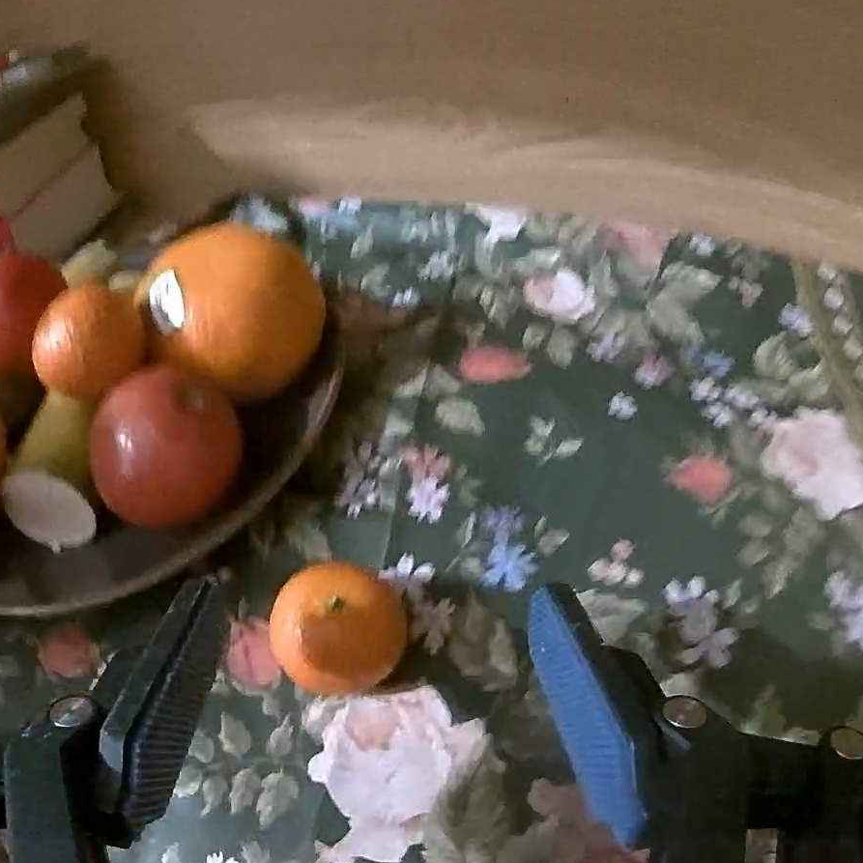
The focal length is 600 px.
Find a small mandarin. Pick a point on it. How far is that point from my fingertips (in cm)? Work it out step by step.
Where the fingertips would meet: pixel (379, 612), depth ≈ 12.9 cm
Small mandarin: pixel (338, 628), depth ≈ 13.5 cm
Ahead = object depth − fingertip depth = 13.5 − 12.9 = 0.6 cm
Right of the fingertips ≈ -1.0 cm
Down from the fingertips ≈ 0.5 cm
Straight-line distance = √(ahead² + right² + down²) = √(0.6² + (-1.0)² + 0.5²) = 1.3 cm
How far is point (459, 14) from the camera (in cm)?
23.6
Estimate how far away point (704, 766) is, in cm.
5.9
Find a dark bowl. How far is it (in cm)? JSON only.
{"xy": [159, 573], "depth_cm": 15.4}
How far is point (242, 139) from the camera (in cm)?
32.7
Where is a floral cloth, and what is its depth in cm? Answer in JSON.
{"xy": [633, 428], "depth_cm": 19.2}
